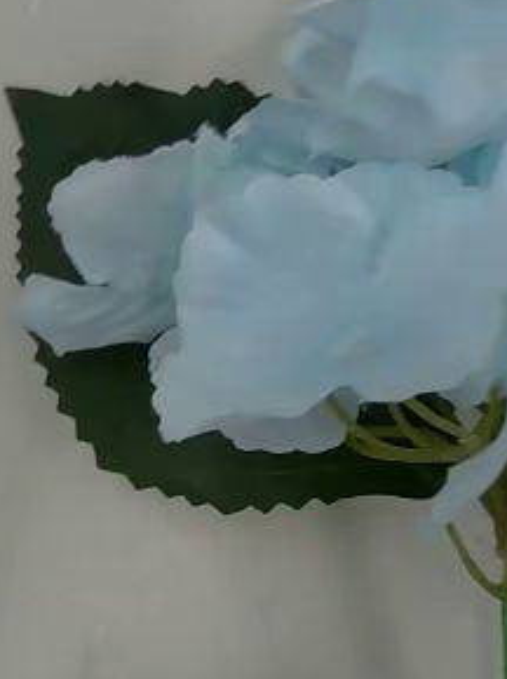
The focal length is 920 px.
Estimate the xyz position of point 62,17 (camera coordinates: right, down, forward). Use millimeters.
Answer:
(-39, -66, 193)

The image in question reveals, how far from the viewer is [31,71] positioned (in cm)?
19.2

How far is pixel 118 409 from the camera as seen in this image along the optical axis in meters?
0.194

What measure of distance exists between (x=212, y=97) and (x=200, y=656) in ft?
0.400

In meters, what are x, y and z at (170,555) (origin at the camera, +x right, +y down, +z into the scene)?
(-0.018, 0.048, 0.201)

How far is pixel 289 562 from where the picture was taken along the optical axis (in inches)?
8.06

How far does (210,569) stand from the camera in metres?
0.202

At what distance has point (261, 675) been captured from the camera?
0.205 m

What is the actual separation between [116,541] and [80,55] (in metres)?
0.103

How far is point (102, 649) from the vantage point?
0.199m

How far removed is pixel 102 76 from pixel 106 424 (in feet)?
0.238

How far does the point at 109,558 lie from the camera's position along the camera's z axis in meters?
0.199

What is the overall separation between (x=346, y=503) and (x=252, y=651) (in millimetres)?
40

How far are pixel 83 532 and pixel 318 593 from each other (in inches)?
2.15

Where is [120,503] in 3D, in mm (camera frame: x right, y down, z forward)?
(-29, 36, 198)

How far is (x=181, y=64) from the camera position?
0.646 ft

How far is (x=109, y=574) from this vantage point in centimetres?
19.9

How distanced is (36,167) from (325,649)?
0.123 metres
